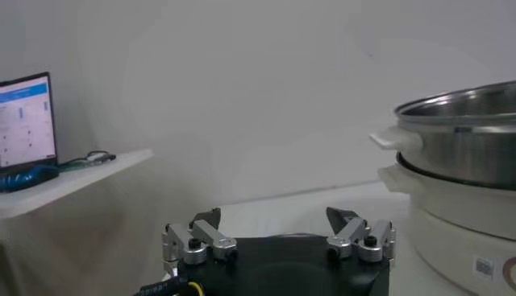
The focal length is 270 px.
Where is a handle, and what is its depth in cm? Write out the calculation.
Pixel: (395, 137)
Edges: (370, 135), (422, 142)
Size in the image = √((422 − 370)² + (142 − 135)²) = 52 px
True size ≈ 7.2 cm
Depth = focal length × true size ÷ size in the image = 270 × 7.2 ÷ 52 = 37.4 cm
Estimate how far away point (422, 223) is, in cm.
36.0
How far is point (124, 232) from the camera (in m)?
0.838
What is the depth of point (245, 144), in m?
0.730
